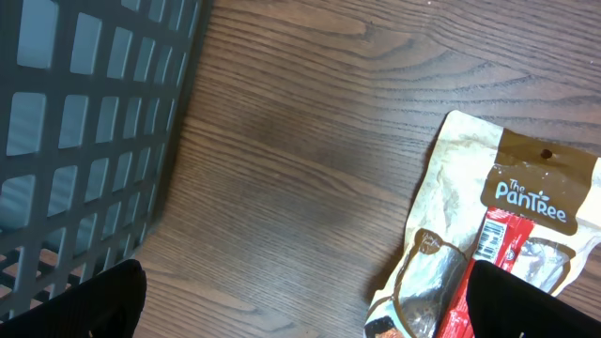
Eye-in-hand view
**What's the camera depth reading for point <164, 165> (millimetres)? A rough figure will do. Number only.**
270

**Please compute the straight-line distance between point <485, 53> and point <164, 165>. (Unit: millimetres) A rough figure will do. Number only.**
281

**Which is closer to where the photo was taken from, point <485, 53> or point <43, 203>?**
point <43, 203>

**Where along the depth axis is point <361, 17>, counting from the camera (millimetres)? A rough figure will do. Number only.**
246

